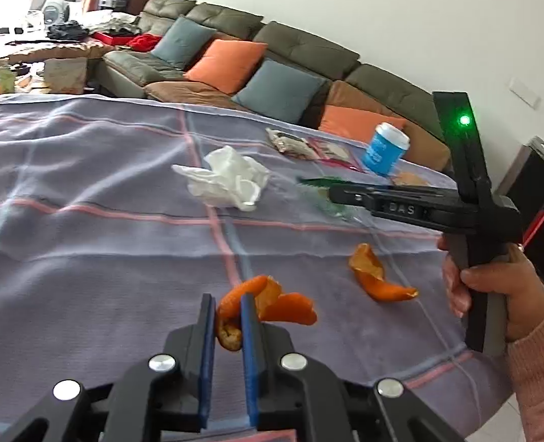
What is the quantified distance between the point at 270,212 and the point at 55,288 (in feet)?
0.612

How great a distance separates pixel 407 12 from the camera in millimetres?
1385

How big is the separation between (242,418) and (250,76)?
72.56 inches

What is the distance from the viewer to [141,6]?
8.200ft

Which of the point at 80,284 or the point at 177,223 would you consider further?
the point at 177,223

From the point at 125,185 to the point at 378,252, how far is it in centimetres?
23.9

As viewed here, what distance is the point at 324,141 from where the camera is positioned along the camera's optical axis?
47.2 cm

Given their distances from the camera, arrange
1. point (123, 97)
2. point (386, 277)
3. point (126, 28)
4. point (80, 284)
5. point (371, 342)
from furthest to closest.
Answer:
point (126, 28), point (123, 97), point (386, 277), point (371, 342), point (80, 284)

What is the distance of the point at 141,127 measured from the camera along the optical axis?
30.0 cm

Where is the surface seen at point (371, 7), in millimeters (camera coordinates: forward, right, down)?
(1503, 652, -1289)

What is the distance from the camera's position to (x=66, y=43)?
1.692 m

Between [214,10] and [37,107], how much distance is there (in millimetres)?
2241

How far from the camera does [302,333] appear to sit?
0.611 ft

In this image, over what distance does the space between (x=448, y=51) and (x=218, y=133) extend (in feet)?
5.441

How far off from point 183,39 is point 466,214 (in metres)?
2.213

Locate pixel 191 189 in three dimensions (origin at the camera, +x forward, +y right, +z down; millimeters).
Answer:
(244, -65, -26)

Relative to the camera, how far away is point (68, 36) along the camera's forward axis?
1.792 meters

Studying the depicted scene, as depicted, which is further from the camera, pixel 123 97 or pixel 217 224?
pixel 123 97

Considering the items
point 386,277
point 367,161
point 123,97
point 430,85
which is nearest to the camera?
point 386,277

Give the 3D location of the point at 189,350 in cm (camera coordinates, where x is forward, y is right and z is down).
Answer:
(8.4, -2.3, 3.8)

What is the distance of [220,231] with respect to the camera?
0.750 ft

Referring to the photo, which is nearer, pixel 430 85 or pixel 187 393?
pixel 187 393

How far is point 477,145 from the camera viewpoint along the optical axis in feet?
0.599
